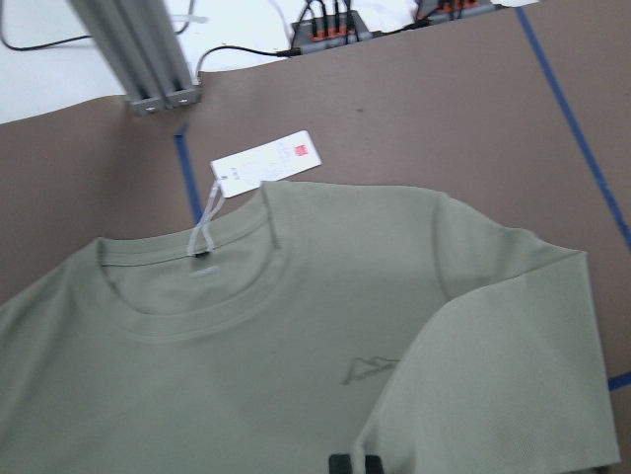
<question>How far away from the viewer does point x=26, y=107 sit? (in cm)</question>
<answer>57 cm</answer>
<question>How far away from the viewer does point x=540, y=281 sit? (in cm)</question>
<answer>43 cm</answer>
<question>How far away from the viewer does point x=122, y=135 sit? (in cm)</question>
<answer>45 cm</answer>
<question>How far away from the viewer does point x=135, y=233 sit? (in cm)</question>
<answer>43 cm</answer>
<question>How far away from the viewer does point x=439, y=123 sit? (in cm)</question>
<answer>47 cm</answer>
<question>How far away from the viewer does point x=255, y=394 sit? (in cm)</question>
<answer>39 cm</answer>
